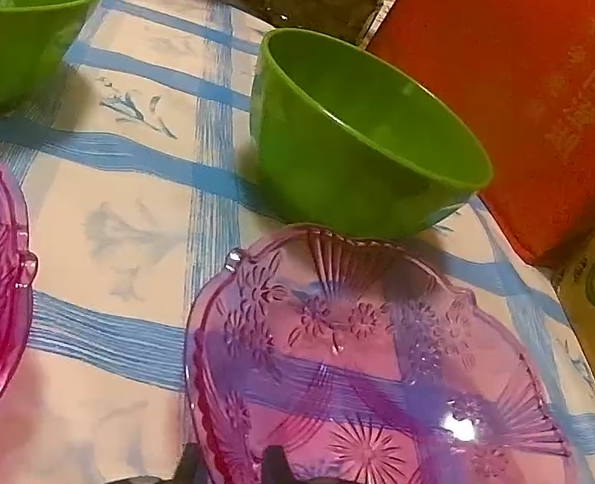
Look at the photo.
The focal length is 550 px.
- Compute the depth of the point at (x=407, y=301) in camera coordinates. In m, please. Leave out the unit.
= 0.255
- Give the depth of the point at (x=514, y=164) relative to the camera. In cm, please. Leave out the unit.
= 45.3
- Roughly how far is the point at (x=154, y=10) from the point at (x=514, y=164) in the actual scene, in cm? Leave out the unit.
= 34.6
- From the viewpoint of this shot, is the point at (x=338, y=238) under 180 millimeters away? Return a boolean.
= false
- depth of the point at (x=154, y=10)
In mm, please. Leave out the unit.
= 467
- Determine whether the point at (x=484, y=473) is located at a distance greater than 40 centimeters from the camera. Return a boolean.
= false
